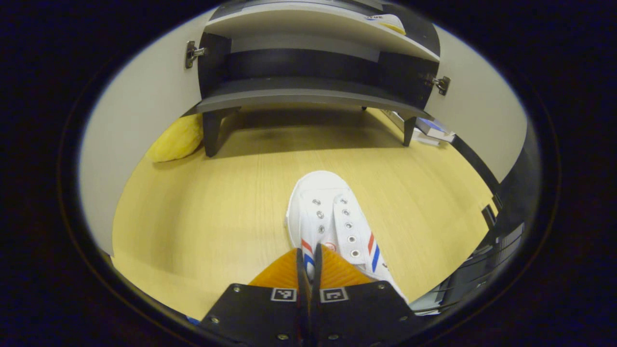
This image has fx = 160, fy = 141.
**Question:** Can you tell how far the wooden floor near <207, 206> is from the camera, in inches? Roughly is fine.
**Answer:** In this image, the depth of the wooden floor near <207, 206> is roughly 7 inches.

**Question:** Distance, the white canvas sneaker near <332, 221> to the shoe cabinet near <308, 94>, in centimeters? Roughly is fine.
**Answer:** The segment joining the white canvas sneaker near <332, 221> and the shoe cabinet near <308, 94> has a length of 19 centimeters.

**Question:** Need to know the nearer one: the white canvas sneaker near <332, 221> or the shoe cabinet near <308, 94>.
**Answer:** Out of the white canvas sneaker near <332, 221> and the shoe cabinet near <308, 94>, closest to the camera is the white canvas sneaker.

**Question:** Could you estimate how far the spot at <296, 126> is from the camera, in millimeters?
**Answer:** The estimated depth of the spot at <296, 126> from the camera is 335 millimeters.

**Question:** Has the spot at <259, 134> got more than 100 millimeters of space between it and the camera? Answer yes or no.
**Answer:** yes

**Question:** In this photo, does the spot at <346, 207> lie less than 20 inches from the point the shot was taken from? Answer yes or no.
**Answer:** yes

